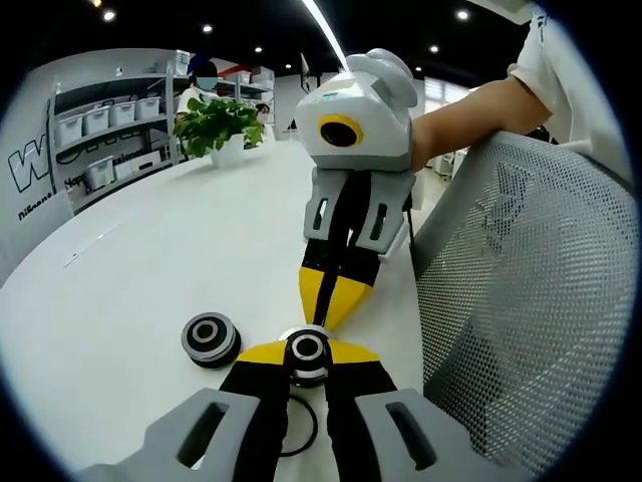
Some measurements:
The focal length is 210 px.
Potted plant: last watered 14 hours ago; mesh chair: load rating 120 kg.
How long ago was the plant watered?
14 hours ago
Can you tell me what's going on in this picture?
Two grippers with yellow-tipped fingers meet over a small round black and silver part on a white table, with a person's arm behind one of them and shelves in the background.
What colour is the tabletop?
The tabletop is white.
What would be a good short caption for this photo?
Two grippers handling a small round part
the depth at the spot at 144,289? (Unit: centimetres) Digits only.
17.8
